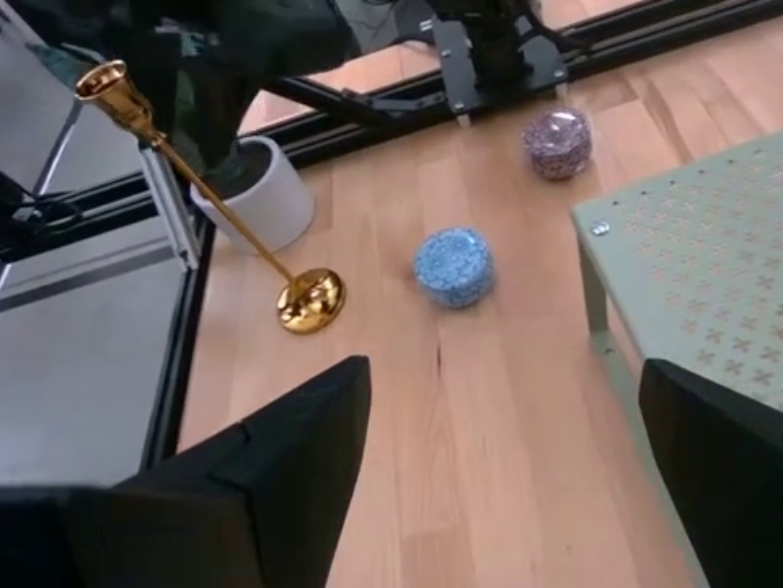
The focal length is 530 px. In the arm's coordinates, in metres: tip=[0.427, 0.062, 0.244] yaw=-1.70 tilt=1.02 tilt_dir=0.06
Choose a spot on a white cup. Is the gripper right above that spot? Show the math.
White cup: at (265, 190)
Spot straight below the gripper: (603, 572)
Gap right in the picture: about -0.254 m
Gap up in the picture: about 0.312 m
Picture right, in the arm's axes = (cos(yaw), sin(yaw)) = (cos(-1.70), sin(-1.70)) = (-0.129, -0.992)
Picture up, in the arm's axes = (-sin(yaw), cos(yaw)) = (0.992, -0.129)
Move = gap right * picture right + gap up * picture up = -0.254 * (-0.129, -0.992) + 0.312 * (0.992, -0.129) = (0.342, 0.212) m
Goal = tip + move = (0.427, 0.062) + (0.342, 0.212) = (0.769, 0.274) m
Length of the move = sqrt(0.342^2 + 0.212^2) = 0.402 m
Lined up (within 0.02 m)? 0.402 >= 0.02, so no
